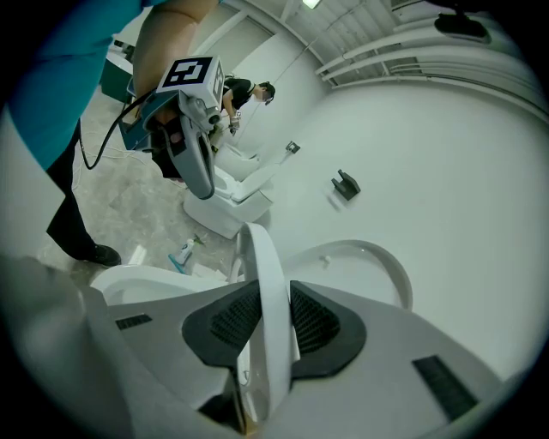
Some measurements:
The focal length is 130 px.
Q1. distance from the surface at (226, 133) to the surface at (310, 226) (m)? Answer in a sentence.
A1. The surface at (226, 133) and the surface at (310, 226) sit about 2.541 m from each other.

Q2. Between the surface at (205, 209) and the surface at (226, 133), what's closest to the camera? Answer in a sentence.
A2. For the surface at (205, 209) versus the surface at (226, 133), closer to the camera is the surface at (205, 209).

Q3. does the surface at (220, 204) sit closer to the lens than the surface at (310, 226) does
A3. no

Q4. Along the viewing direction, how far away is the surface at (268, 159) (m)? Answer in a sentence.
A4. From where the picture was taken, the surface at (268, 159) is about 2.268 m away.

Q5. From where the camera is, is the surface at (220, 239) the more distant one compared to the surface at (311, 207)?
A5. yes

